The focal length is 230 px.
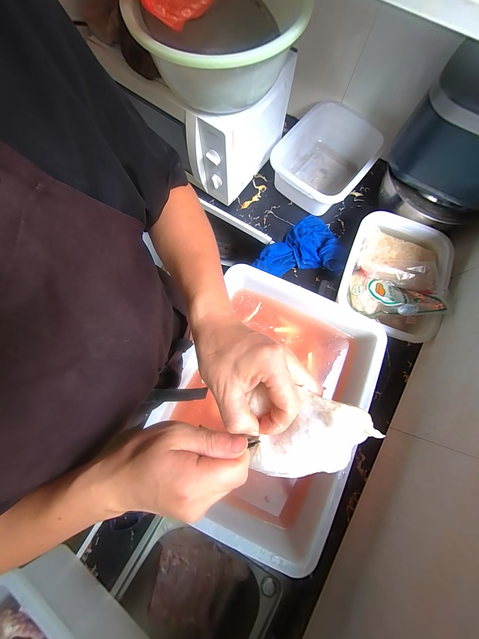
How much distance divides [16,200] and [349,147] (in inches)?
33.44

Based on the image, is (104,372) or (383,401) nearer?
(104,372)

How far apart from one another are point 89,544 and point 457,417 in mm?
794

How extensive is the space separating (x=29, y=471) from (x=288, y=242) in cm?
67.8

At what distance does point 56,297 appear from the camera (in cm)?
17.5

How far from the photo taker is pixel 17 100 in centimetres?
13.6

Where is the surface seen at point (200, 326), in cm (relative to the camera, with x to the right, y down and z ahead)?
(-3.7, 0.6, 22.0)

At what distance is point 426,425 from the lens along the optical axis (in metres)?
0.434

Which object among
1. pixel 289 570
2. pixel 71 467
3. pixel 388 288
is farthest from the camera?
pixel 388 288

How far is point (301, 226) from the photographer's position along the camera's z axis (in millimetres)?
697

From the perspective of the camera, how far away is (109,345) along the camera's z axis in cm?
23.1

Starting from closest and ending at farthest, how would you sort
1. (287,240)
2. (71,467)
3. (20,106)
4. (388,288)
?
(20,106), (71,467), (388,288), (287,240)

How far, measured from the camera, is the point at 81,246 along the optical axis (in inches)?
7.14

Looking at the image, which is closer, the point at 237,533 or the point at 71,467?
the point at 71,467

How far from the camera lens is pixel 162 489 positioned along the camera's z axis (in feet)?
0.565

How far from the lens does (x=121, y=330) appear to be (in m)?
0.232

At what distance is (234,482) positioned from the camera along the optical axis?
18.2 cm

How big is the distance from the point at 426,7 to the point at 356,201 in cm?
46.1

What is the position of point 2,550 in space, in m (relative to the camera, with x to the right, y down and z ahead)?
(-0.210, 0.204, 0.206)

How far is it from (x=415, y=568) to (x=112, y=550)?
0.595 m

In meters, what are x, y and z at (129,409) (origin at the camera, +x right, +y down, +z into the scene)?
(-0.130, 0.107, 0.275)

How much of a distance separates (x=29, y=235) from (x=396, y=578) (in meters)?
0.650

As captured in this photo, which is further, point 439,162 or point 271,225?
point 271,225
